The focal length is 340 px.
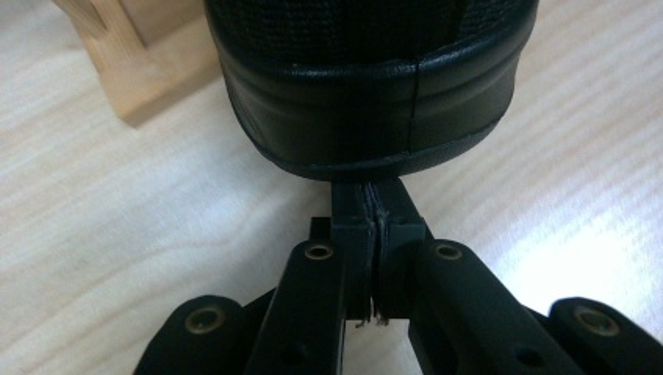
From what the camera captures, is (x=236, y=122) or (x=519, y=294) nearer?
(x=519, y=294)

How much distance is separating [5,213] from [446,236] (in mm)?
166

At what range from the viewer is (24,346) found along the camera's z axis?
0.12 metres

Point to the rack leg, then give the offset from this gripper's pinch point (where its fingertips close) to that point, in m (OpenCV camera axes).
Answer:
(141,71), offset (-0.082, -0.052, 0.015)

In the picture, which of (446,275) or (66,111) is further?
(66,111)

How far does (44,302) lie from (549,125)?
19.3cm

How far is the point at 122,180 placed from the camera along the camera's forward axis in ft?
0.43

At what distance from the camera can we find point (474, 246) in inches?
4.49

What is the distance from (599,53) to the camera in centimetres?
12.7

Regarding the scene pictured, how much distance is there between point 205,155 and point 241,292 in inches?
2.10

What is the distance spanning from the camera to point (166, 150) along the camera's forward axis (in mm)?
132

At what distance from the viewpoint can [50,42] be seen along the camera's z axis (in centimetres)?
14.7

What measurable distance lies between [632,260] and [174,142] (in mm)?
165

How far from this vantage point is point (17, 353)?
0.12 m

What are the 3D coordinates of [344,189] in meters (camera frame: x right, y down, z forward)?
(0.003, 0.001, 0.090)

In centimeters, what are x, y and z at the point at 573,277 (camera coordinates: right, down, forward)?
(7.8, 2.9, 10.9)

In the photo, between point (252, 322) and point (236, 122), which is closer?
point (252, 322)

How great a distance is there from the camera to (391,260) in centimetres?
7.8
